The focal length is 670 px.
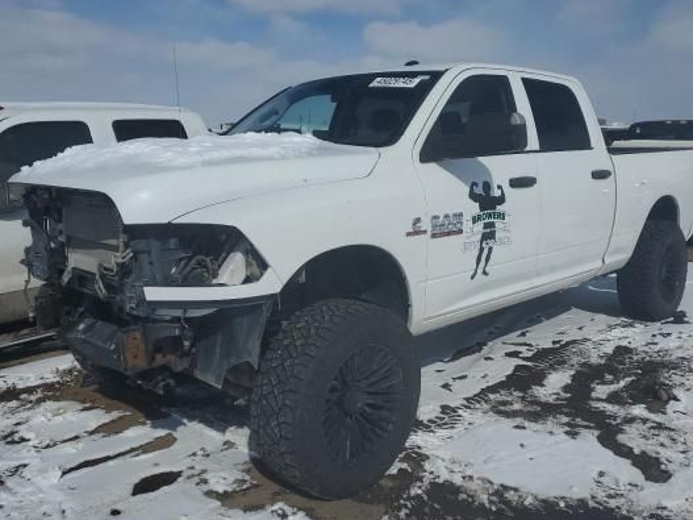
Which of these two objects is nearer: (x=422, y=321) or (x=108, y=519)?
(x=108, y=519)

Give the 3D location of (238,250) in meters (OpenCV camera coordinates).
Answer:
(-0.43, -0.04, 2.70)

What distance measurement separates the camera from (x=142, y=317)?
9.31 ft

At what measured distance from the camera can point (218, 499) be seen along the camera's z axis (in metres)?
2.99

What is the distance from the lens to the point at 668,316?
19.1 feet

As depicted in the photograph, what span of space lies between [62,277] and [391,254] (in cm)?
159

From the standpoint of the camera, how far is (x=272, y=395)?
9.17 ft

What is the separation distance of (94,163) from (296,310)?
118 centimetres

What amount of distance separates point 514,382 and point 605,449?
99 centimetres

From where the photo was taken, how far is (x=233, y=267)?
8.84 ft

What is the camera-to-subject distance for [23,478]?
126 inches

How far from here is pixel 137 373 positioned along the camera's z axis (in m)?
3.03

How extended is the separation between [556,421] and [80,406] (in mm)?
2790

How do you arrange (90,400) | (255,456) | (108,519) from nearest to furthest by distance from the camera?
(108,519) → (255,456) → (90,400)

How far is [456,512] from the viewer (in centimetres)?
290

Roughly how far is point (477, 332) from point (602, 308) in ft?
5.14

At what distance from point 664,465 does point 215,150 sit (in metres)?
2.64

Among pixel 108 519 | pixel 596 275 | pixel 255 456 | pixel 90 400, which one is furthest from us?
pixel 596 275

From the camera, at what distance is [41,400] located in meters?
4.16

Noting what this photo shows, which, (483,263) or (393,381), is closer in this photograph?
(393,381)

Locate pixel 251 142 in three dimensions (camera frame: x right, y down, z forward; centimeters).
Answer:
(-47, -58, 336)

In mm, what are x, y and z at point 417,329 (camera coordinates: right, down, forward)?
(381, 373, 3608)

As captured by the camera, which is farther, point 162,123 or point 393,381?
point 162,123
